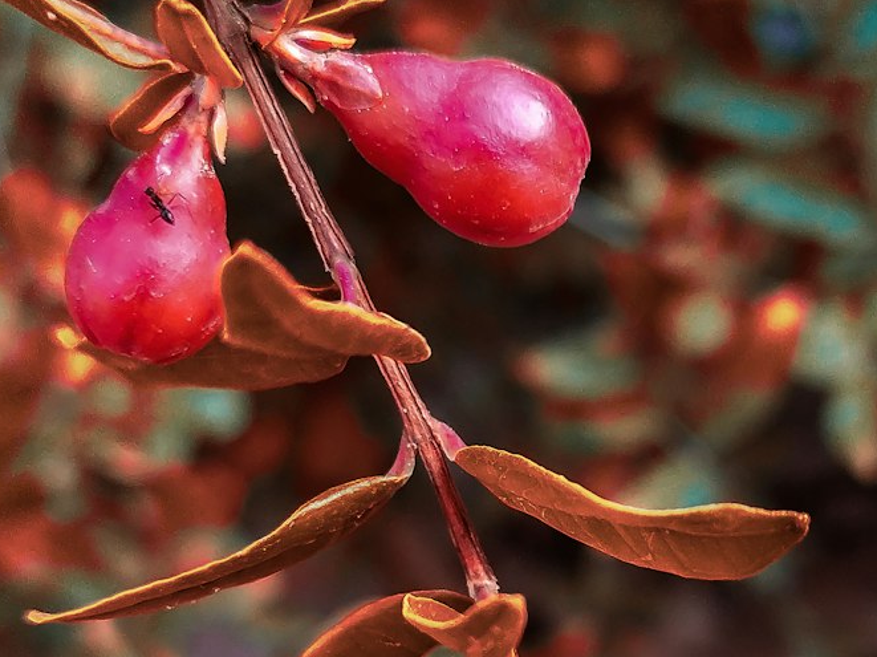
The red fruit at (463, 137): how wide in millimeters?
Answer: ~18 mm
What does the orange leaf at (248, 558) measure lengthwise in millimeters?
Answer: ~42 mm
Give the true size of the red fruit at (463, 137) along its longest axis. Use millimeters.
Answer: ~30 mm
